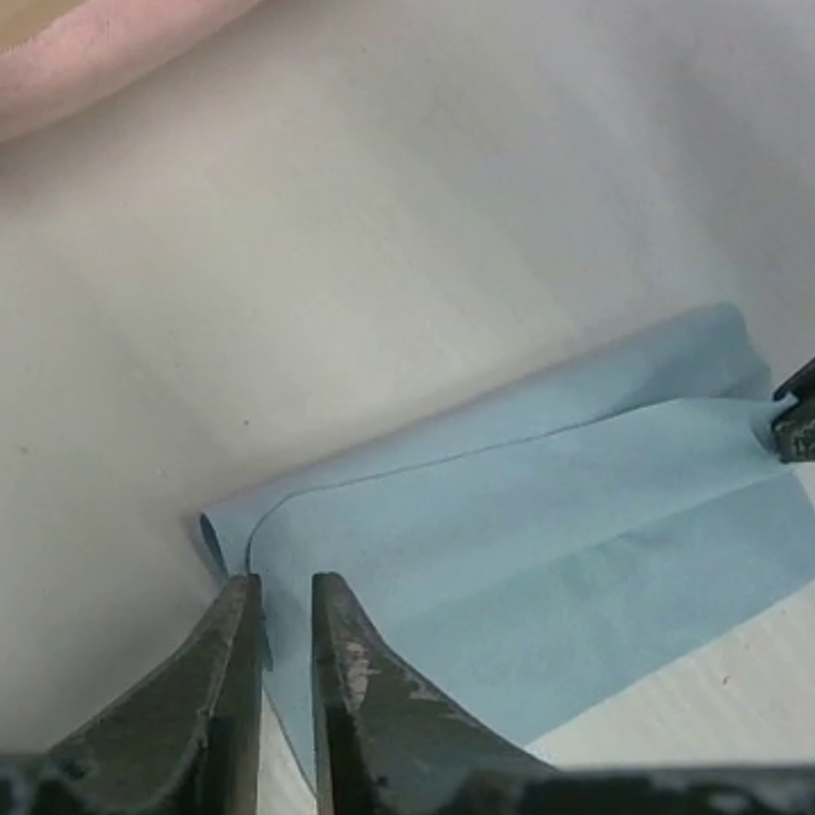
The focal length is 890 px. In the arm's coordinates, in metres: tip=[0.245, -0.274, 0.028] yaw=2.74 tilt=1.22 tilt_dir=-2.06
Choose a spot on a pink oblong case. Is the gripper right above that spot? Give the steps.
Pink oblong case: pixel (48, 37)
Spot straight below the gripper: (266, 608)
Offset right in the image ≈ -0.044 m
Offset up in the image ≈ 0.074 m
Image right, in the arm's axes = (cos(yaw), sin(yaw)) = (cos(2.74), sin(2.74)) = (-0.920, 0.391)
Image up, in the arm's axes = (-sin(yaw), cos(yaw)) = (-0.391, -0.920)
Move = offset right × image right + offset up × image up = -0.044 × (-0.920, 0.391) + 0.074 × (-0.391, -0.920) = (0.012, -0.085) m
Goal = tip + move = (0.245, -0.274) + (0.012, -0.085) = (0.257, -0.359) m
Length of the move = √(0.012² + (-0.085)²) = 0.086 m
Lined up (within 0.02 m)? 0.086 ≥ 0.02, so no
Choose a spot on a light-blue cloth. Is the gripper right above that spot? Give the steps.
Light-blue cloth: pixel (561, 536)
Spot straight below the gripper: (266, 608)
Offset right in the image ≈ 0.062 m
Offset up in the image ≈ 0.018 m
Image right, in the arm's axes = (cos(yaw), sin(yaw)) = (cos(2.74), sin(2.74)) = (-0.920, 0.391)
Image up, in the arm's axes = (-sin(yaw), cos(yaw)) = (-0.391, -0.920)
Move = offset right × image right + offset up × image up = 0.062 × (-0.920, 0.391) + 0.018 × (-0.391, -0.920) = (-0.064, 0.008) m
Goal = tip + move = (0.245, -0.274) + (-0.064, 0.008) = (0.181, -0.266) m
Length of the move = √((-0.064)² + 0.008²) = 0.064 m
Lined up (within 0.02 m)? 0.064 ≥ 0.02, so no
